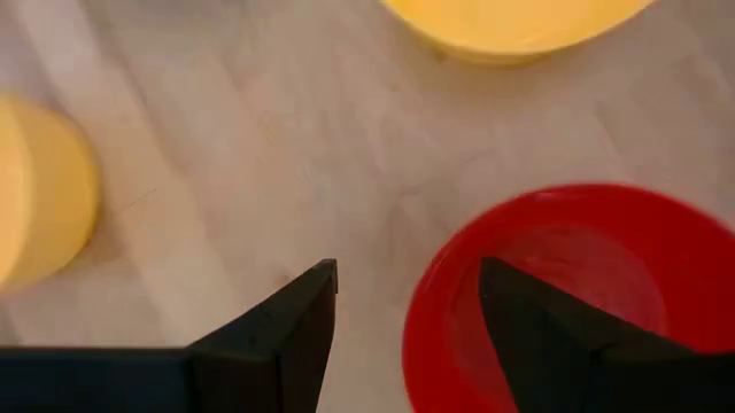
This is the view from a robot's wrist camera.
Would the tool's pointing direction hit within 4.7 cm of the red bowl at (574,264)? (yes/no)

no

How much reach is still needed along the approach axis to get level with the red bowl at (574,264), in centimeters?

3.2 cm

